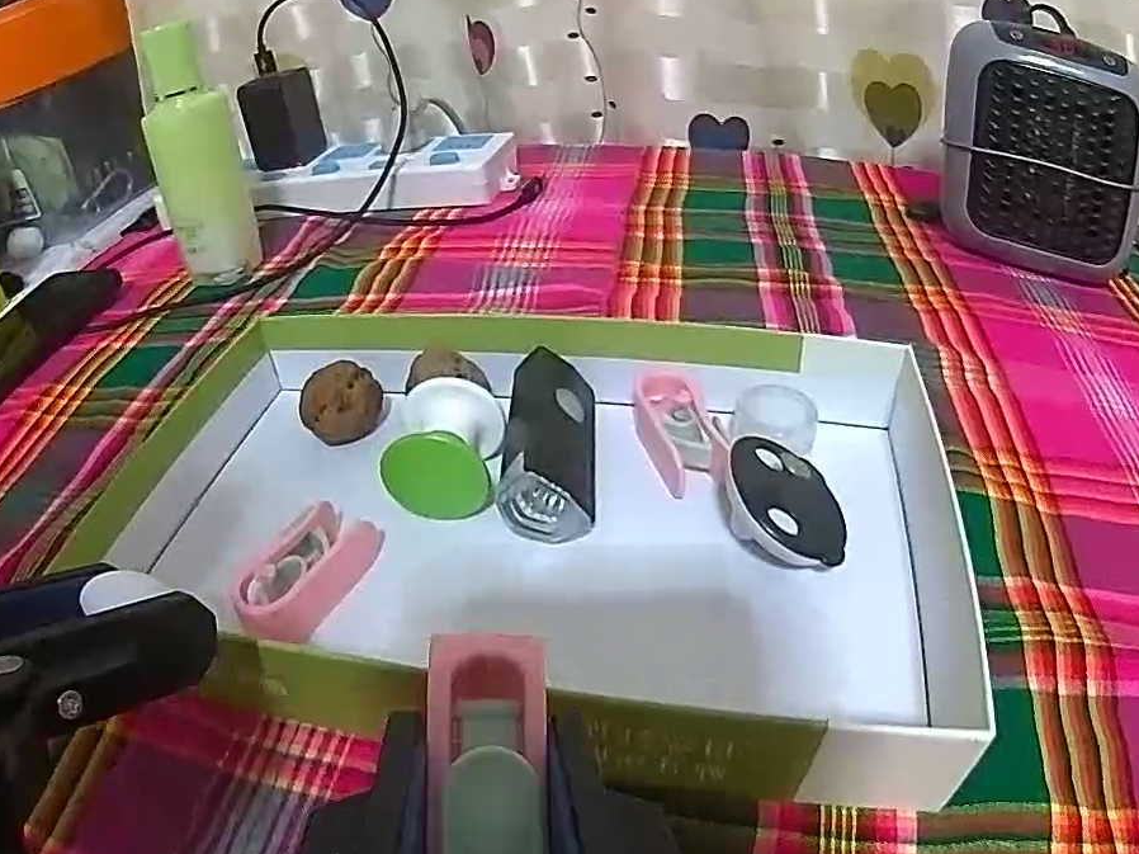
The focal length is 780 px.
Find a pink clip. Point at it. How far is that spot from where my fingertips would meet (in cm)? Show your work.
Where the fingertips would meet: pixel (483, 755), depth ≈ 12.9 cm
Pink clip: pixel (324, 556), depth ≈ 21.4 cm
Forward = object depth − fingertip depth = 21.4 − 12.9 = 8.5 cm
Right of the fingertips ≈ -4.4 cm
Down from the fingertips ≈ -3.2 cm
Distance = √(forward² + right² + down²) = √(8.5² + (-4.4)² + (-3.2)²) = 10.1 cm
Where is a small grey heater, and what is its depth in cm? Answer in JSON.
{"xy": [1049, 116], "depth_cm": 26.5}
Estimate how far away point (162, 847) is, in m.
0.175
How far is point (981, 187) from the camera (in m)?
0.309
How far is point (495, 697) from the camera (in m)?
0.117
